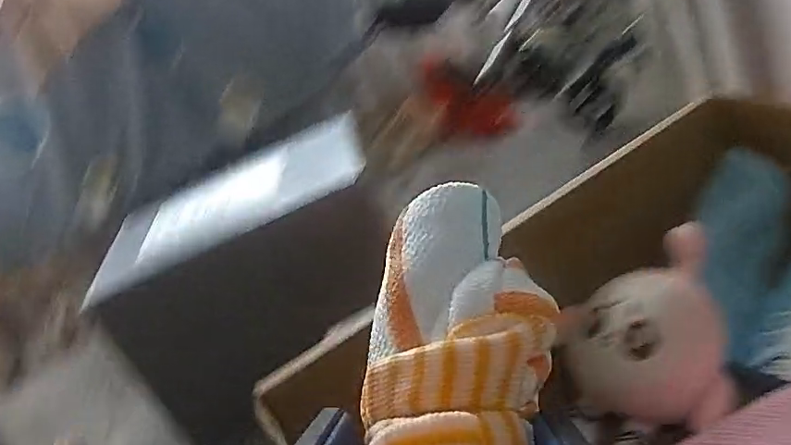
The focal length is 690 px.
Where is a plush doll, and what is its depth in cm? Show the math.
Pixel: (648, 344)
Opposite edges: (565, 357), (724, 319)
Apparent size = √((724 - 565)² + (357 - 319)²) = 163 px
True size ≈ 9.2 cm
Depth = focal length × true size / apparent size = 690 × 9.2 / 163 = 38.9 cm
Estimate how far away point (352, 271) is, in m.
1.179
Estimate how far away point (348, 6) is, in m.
2.268
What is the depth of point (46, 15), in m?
1.560
